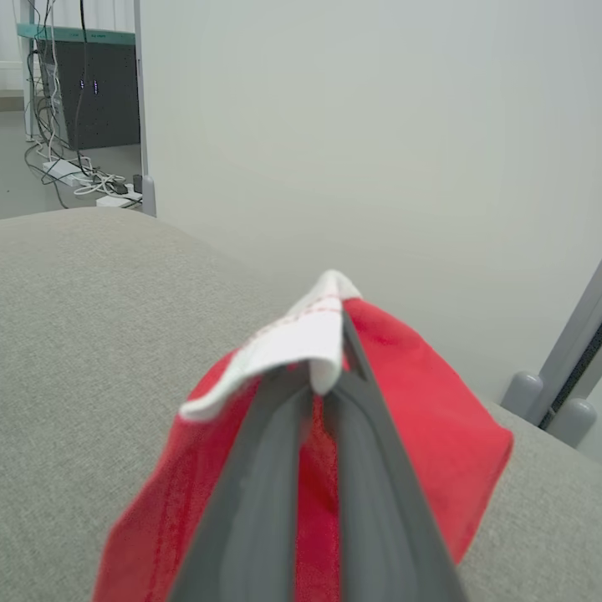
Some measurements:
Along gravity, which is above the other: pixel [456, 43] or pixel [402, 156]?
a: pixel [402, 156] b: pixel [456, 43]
b
